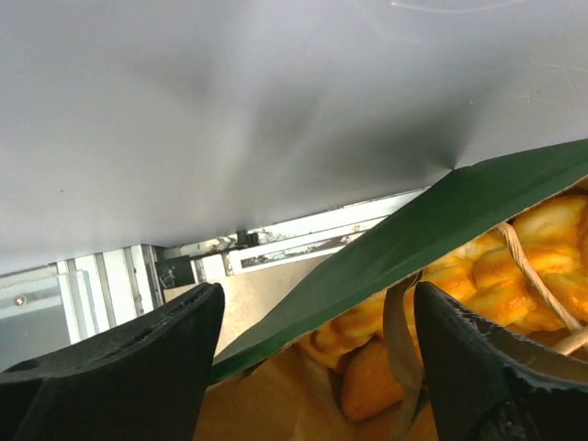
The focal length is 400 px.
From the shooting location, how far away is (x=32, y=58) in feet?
0.301

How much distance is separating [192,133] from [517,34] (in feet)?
0.383

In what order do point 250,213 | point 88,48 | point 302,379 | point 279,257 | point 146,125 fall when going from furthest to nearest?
point 279,257 > point 250,213 > point 302,379 > point 146,125 > point 88,48

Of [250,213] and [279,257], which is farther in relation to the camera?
[279,257]

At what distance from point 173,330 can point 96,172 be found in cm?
9.7

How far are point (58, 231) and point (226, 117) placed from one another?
0.609 ft

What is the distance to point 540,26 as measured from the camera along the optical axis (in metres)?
0.117

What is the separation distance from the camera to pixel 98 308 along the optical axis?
41.5 centimetres

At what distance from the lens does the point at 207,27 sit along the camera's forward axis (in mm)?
91

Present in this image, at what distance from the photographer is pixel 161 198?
0.238 m

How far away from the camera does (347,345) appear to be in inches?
11.01

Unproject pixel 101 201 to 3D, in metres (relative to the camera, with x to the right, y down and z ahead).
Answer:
(-0.101, -0.010, 0.220)

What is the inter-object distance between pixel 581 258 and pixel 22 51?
0.220 meters

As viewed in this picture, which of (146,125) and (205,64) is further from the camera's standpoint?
(146,125)

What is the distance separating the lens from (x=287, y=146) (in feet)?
0.619

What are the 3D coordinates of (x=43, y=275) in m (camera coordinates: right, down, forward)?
(-0.251, 0.055, 0.425)

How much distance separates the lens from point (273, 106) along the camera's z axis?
0.461 feet
